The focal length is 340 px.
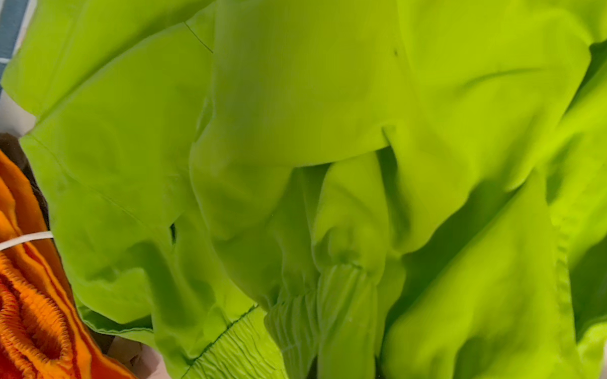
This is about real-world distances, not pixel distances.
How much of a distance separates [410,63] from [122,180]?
0.189 meters

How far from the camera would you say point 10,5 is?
36.7cm

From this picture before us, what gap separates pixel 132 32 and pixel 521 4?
0.745ft

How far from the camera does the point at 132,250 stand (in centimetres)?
23.4

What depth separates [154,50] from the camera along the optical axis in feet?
0.692

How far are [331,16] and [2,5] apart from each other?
404 mm

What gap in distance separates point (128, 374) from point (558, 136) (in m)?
0.367

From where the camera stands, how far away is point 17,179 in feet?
1.225

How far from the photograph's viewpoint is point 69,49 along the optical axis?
24.9cm

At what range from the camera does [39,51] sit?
282mm

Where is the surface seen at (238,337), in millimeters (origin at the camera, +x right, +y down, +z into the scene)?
(-35, 79, 206)

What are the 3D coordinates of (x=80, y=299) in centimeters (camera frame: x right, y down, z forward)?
(-14.9, 6.9, 25.5)

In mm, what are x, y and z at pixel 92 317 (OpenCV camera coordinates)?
(-143, 82, 259)

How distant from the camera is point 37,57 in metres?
0.283

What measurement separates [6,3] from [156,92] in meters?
0.276

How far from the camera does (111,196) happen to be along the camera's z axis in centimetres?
23.1

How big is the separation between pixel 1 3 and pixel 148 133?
28.1 cm

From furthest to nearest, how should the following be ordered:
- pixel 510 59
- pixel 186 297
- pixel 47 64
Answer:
pixel 47 64 > pixel 186 297 > pixel 510 59

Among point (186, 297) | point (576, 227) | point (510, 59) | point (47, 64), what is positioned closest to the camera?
point (510, 59)

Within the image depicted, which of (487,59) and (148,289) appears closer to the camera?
(487,59)

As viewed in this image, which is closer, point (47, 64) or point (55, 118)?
point (55, 118)

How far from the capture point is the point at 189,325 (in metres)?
0.217

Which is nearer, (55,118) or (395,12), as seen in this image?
(395,12)
